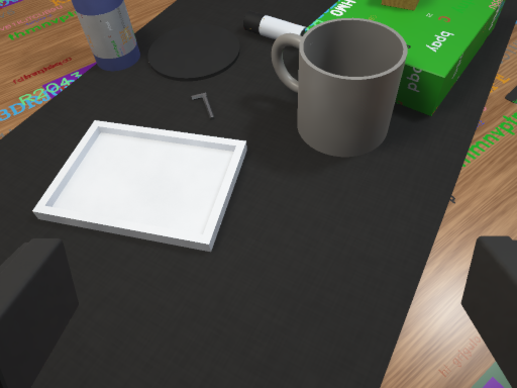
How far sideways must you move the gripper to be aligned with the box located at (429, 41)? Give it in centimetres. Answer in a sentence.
The TCP must translate sideways to align with the box located at (429, 41), by 14.4 cm right.
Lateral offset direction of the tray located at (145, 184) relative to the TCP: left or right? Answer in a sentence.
Measured against the claw, the tray located at (145, 184) lies left.
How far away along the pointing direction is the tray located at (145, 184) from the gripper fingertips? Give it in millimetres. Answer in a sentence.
Only counting the approach direction, the tray located at (145, 184) is forward of the fingertip plane by 220 mm.
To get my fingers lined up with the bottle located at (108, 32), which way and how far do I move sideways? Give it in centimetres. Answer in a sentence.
In the left-right direction, the bottle located at (108, 32) is displaced from the claw by 15.3 cm left.
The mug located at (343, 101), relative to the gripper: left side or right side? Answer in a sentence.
Aligning the TCP with the mug located at (343, 101) requires a shift to the right.
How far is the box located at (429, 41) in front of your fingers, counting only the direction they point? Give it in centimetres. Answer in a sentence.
Measured along the approach axis, the fingertips are short of the box located at (429, 41) by 30.9 cm.
